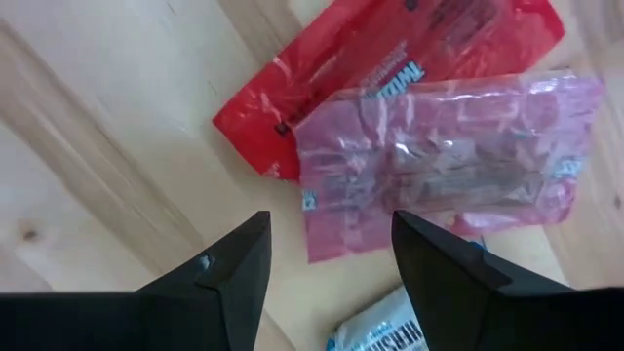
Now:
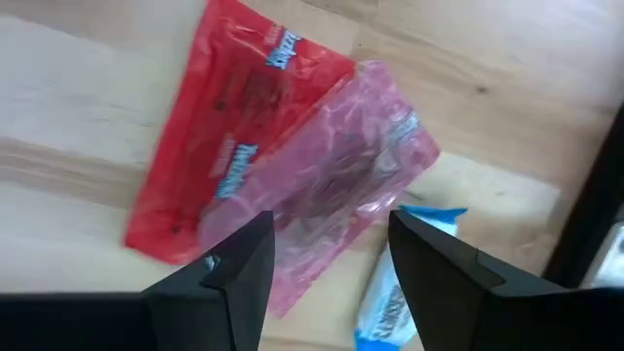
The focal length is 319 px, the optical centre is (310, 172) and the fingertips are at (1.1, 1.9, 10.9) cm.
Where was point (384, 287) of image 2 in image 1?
[392, 318]
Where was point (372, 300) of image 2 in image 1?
[373, 322]
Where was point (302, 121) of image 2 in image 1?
[478, 73]
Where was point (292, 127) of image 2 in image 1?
[466, 74]
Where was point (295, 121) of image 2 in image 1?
[474, 69]
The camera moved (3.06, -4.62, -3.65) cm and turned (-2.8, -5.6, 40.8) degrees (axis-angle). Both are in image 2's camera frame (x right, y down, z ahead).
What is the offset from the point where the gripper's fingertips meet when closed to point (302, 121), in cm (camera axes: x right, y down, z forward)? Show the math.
Match in image 1: (478, 73)
Lens distortion: small
With the camera's turn undone = (478, 73) rotated by (2.8, 5.6, -40.8) degrees = (401, -51)
Disparity in y = -51 - 121 = -172 px
Pixels from centre = -51 - 172 = -223 px
Depth = (focal length * move down - pixels from centre * move ahead) / disparity = (319 * (-4.62) - (-223) * (-3.65)) / (-172) = (-1473.78 - 813.95) / (-172) = -2287.73 / (-172) = 13.3 cm
Right of the camera = (x - centre x) * depth / focal length = (302 - 310) * 13.3 / 319 = -0.3 cm
Down from the camera = (y - centre y) * depth / focal length = (121 - 172) * 13.3 / 319 = -2.1 cm
From the fingertips = (right, down, depth) - fingertips = (-0.3, -2.1, 13.3) - (1.1, 1.9, 10.9) = (-1.4, -4.0, 2.4) cm
Between the fingers? no
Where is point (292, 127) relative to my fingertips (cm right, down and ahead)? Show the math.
Match in image 1: (466, 74)
Lens distortion: small
With the camera's turn undone = (466, 74) rotated by (2.8, 5.6, -40.8) degrees = (392, -41)
Disparity in y = -41 - 127 = -168 px
Pixels from centre = -41 - 172 = -213 px
Depth = (focal length * move down - pixels from centre * move ahead) / disparity = (319 * (-4.62) - (-213) * (-3.65)) / (-168) = (-1473.78 - 777.45) / (-168) = -2251.23 / (-168) = 13.4 cm
Right of the camera = (x - centre x) * depth / focal length = (292 - 310) * 13.4 / 319 = -0.8 cm
Down from the camera = (y - centre y) * depth / focal length = (127 - 172) * 13.4 / 319 = -1.9 cm
From the fingertips = (right, down, depth) - fingertips = (-0.8, -1.9, 13.4) - (1.1, 1.9, 10.9) = (-1.9, -3.8, 2.5) cm
Between the fingers? no
